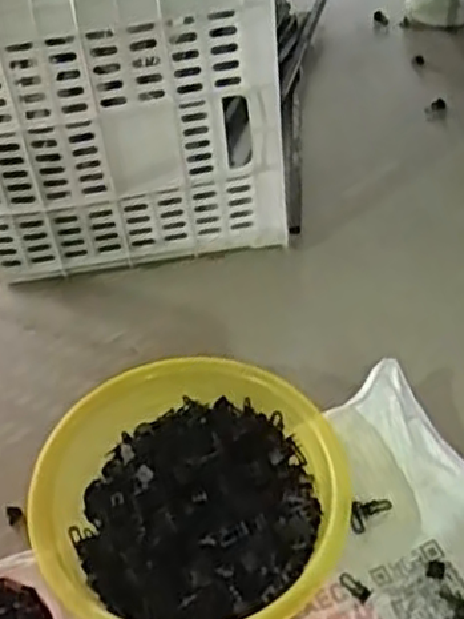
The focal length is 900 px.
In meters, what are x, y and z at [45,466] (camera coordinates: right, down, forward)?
(-0.187, 0.157, 0.912)

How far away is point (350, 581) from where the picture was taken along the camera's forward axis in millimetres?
874

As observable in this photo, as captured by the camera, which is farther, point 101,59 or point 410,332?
point 410,332

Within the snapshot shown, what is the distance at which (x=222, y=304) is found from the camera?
45.71 inches

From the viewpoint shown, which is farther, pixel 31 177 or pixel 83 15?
pixel 31 177

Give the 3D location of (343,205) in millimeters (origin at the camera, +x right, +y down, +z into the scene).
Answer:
(156, -146, 1265)

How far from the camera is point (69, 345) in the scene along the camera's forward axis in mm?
1125

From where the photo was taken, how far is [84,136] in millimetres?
1020

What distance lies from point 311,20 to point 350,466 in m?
0.963

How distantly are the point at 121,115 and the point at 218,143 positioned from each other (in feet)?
0.407

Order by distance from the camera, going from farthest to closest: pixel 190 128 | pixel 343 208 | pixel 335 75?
pixel 335 75 > pixel 343 208 > pixel 190 128

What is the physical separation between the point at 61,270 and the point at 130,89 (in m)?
0.294

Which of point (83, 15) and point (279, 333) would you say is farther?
point (279, 333)

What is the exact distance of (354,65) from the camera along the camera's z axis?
5.053ft

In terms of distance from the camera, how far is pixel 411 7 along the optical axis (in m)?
1.600

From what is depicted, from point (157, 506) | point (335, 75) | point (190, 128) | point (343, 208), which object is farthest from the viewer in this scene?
point (335, 75)

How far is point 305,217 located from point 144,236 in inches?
9.12

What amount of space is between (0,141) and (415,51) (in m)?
0.839

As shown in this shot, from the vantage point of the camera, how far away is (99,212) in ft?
3.627

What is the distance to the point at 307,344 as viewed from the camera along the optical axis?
1.132m

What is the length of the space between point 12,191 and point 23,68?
0.169 m

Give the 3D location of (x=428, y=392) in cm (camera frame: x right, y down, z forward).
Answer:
(22.9, 9.6, 107.2)

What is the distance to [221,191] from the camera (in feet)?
3.673
